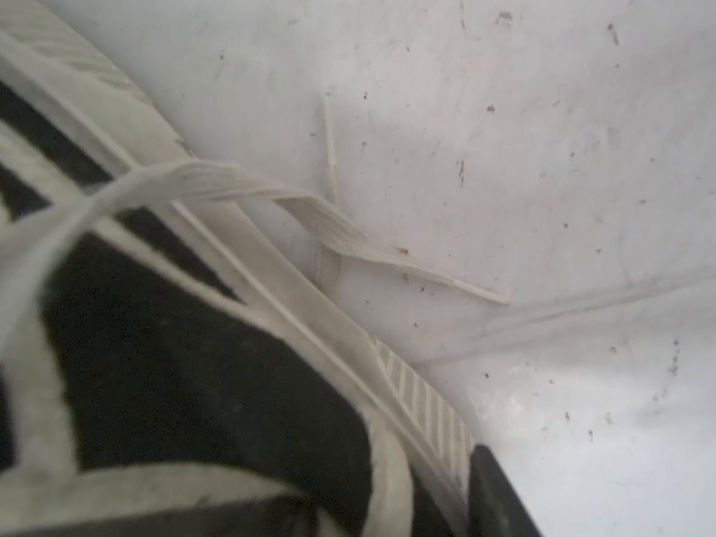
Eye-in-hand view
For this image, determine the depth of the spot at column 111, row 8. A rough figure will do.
12 cm
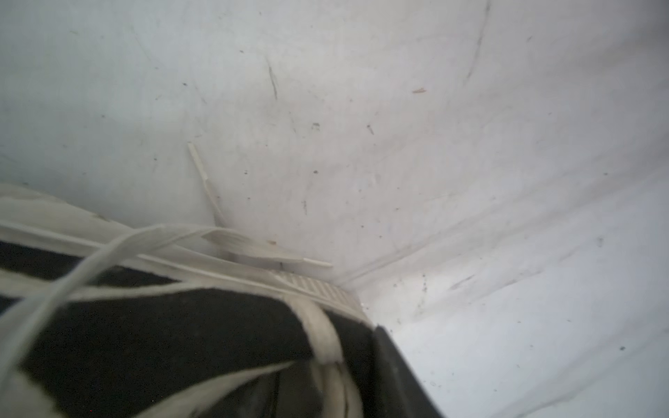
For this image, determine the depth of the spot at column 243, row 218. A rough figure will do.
11 cm
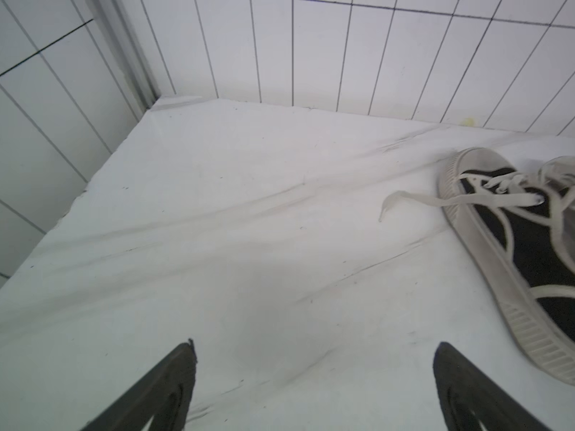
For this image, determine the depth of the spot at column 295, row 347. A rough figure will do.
20 cm
